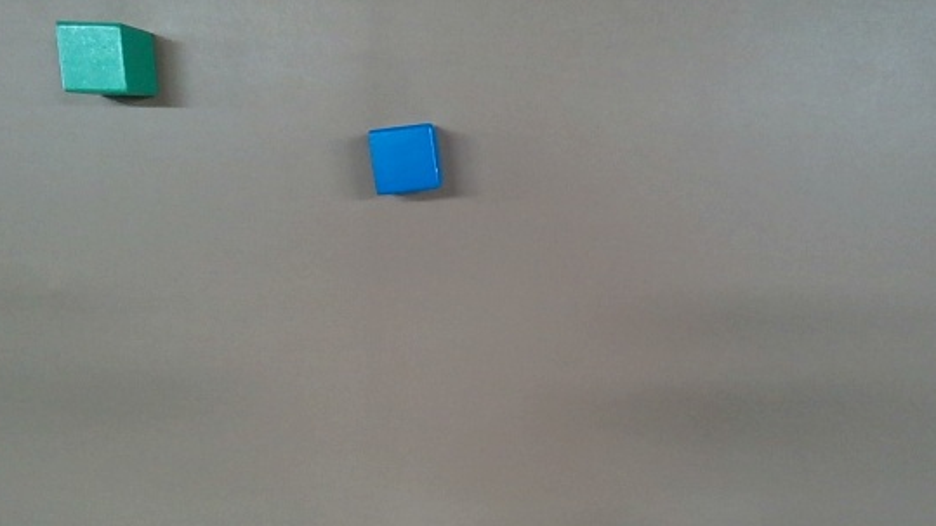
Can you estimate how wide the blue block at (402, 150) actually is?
5.1 cm

